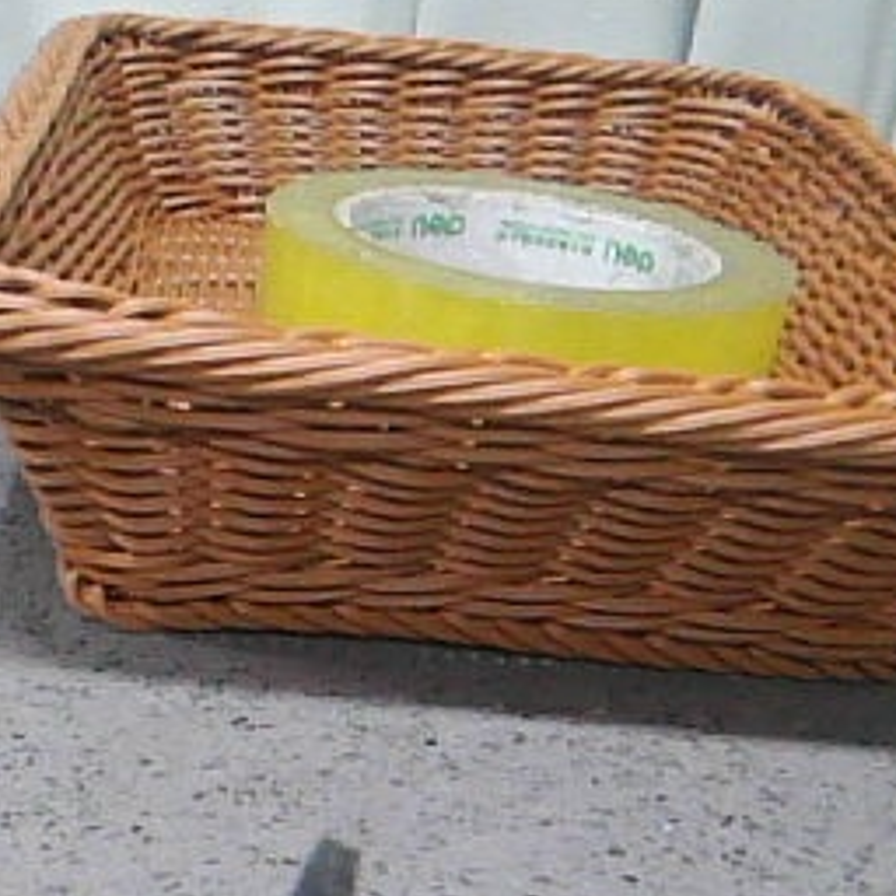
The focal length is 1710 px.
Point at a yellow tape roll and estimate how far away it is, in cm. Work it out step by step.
Pixel: (491, 285)
Edge pixels: (267, 237), (789, 296)
Apparent span = sqrt((789 - 267)^2 + (296 - 237)^2) = 525 px
Real span ≈ 10.4 cm
Distance from the camera = focal length * real span / apparent span = 1710 * 10.4 / 525 = 33.9 cm
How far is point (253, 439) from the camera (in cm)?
28.2
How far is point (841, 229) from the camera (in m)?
0.474
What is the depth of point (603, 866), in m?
0.270
